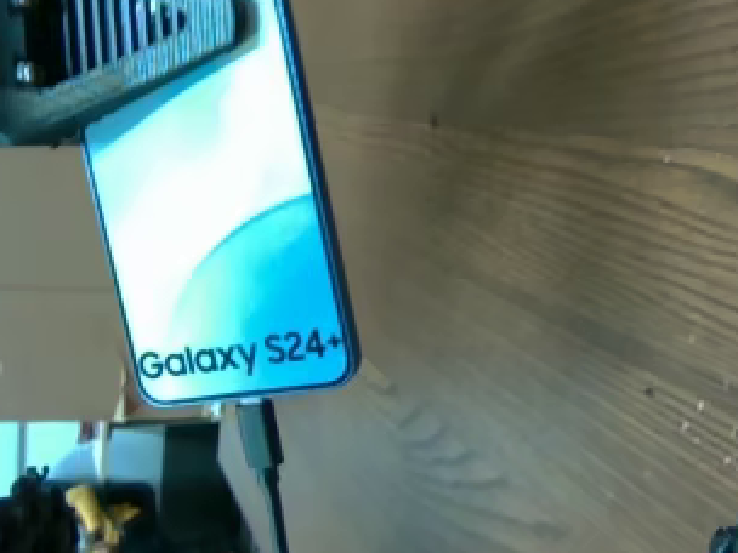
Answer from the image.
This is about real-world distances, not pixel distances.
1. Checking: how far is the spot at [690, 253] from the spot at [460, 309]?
They're about 0.163 meters apart.
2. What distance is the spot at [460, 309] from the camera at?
Approximately 0.416 meters.
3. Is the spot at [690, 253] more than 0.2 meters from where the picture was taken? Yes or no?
Yes
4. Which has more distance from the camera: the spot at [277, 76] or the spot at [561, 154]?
The farther one is the spot at [561, 154].
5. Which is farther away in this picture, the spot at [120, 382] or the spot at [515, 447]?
It would be the spot at [120, 382].
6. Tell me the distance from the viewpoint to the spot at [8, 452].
Roughly 3.215 meters.
